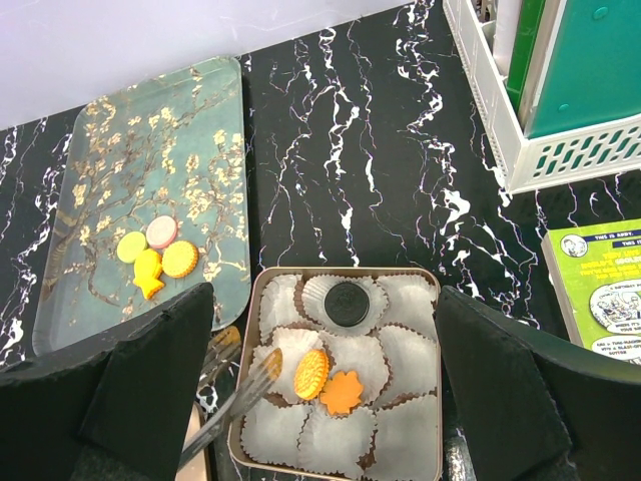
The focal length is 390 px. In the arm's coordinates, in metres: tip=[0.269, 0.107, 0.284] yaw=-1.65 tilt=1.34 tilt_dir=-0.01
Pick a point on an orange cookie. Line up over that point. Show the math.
Orange cookie: pixel (342, 393)
Going straight down, the gripper lands at: (402, 377)
Error right in the picture: about -0.057 m
Error up in the picture: about -0.011 m
Picture right, in the arm's axes = (cos(yaw), sin(yaw)) = (cos(-1.65), sin(-1.65)) = (-0.079, -0.997)
Picture up, in the arm's axes = (-sin(yaw), cos(yaw)) = (0.997, -0.079)
Move = error right * picture right + error up * picture up = -0.057 * (-0.079, -0.997) + (-0.011) * (0.997, -0.079) = (-0.006, 0.058) m
Target = tip + move = (0.269, 0.107) + (-0.006, 0.058) = (0.263, 0.165) m
Distance to move = sqrt((-0.006)^2 + 0.058^2) = 0.058 m
Lined up to begin with (within 0.02 m)? 0.058 >= 0.02, so no
